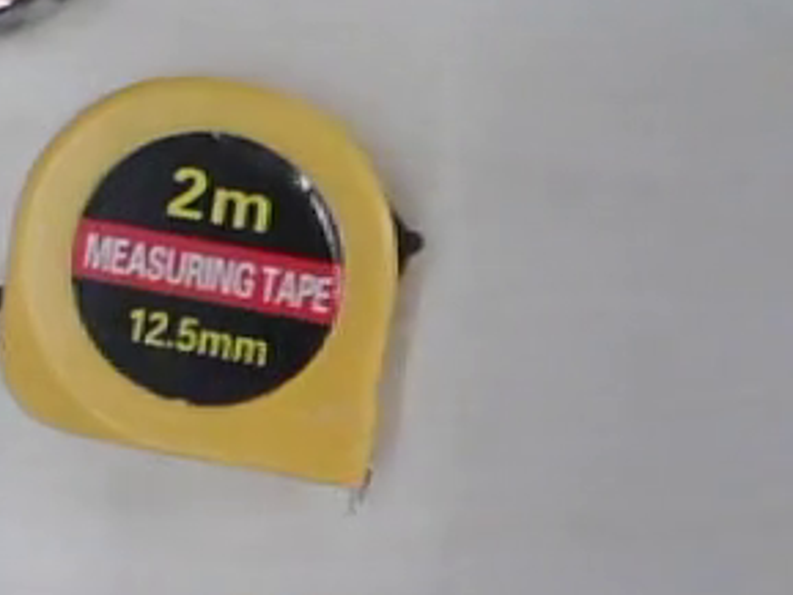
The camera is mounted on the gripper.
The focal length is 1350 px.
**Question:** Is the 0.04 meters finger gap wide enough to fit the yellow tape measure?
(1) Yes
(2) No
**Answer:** 2

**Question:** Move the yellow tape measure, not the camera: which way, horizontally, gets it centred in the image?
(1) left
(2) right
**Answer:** 2

